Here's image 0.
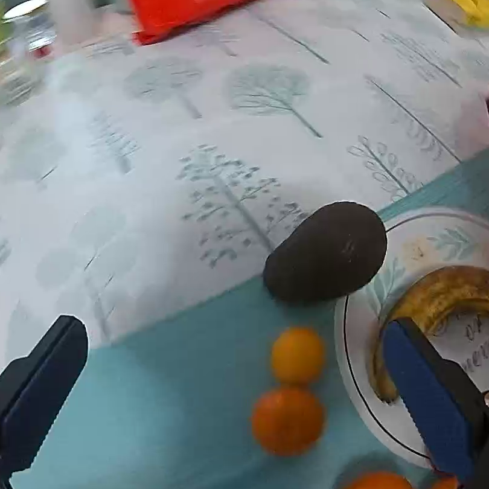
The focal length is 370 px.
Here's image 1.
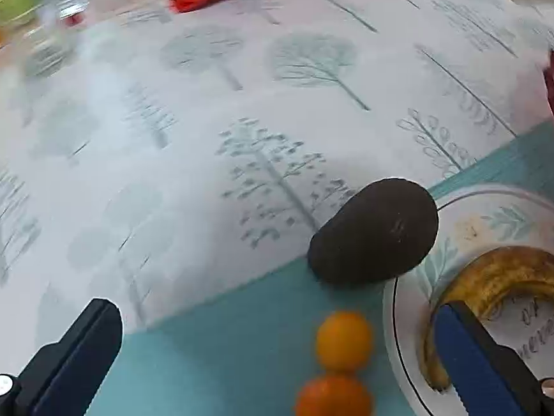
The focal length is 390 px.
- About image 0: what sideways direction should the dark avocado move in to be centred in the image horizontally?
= left
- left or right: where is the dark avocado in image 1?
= right
